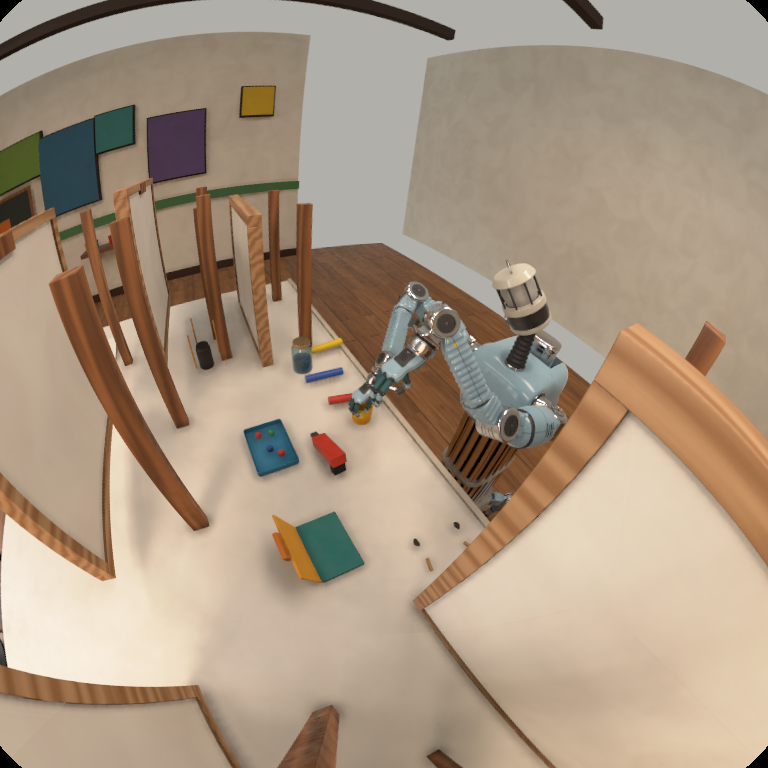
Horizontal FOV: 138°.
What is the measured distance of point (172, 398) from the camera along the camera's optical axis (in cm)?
103.3

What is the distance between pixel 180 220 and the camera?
3560 mm

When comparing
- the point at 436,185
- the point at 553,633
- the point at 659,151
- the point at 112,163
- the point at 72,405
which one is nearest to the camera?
the point at 553,633

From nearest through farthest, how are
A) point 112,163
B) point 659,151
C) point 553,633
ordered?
point 553,633 → point 659,151 → point 112,163

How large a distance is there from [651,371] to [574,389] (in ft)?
10.877

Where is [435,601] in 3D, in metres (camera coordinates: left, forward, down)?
(-0.128, 0.656, 0.540)

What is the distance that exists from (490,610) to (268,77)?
557.7 cm

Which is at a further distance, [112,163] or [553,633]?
[112,163]

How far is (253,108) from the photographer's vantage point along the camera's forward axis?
9.694 feet

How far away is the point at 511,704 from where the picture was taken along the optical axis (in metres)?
0.449

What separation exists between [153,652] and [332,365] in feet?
4.624

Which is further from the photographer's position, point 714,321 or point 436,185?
point 436,185

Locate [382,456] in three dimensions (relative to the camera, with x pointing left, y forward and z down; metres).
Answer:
(0.006, 1.169, 0.271)

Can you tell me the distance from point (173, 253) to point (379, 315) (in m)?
3.360

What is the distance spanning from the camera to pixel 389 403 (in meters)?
1.366

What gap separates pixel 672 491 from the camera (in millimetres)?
176

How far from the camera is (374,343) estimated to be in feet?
10.254

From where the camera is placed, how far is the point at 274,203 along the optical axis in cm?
157.1

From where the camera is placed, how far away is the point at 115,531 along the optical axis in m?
0.738

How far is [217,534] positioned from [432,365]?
7.951 ft

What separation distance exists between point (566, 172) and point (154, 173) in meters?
5.563

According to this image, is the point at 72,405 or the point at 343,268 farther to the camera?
the point at 343,268

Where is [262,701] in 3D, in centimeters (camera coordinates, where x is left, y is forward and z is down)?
(31.4, 48.3, 82.1)
